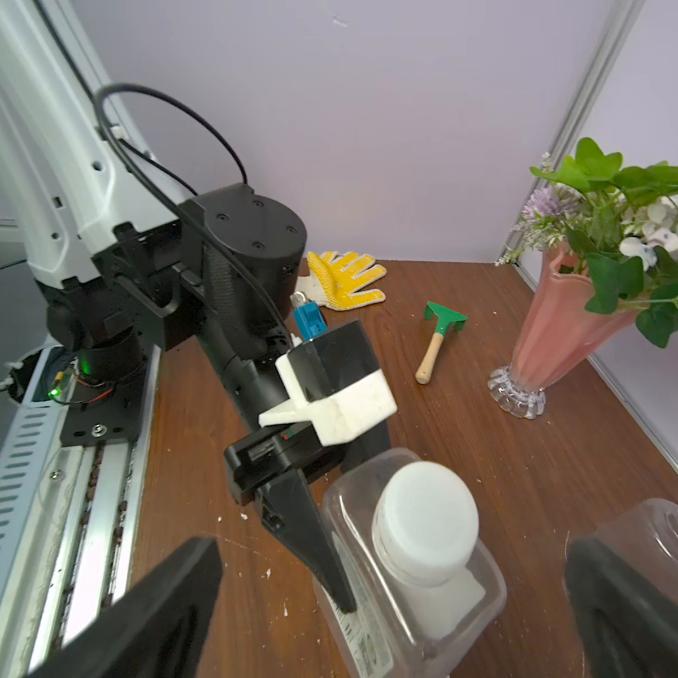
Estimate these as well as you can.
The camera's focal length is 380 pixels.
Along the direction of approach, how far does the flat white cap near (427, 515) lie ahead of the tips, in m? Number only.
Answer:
0.036
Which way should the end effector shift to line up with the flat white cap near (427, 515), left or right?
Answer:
right
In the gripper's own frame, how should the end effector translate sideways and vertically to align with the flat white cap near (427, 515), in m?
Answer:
right by 0.018; down by 0.027
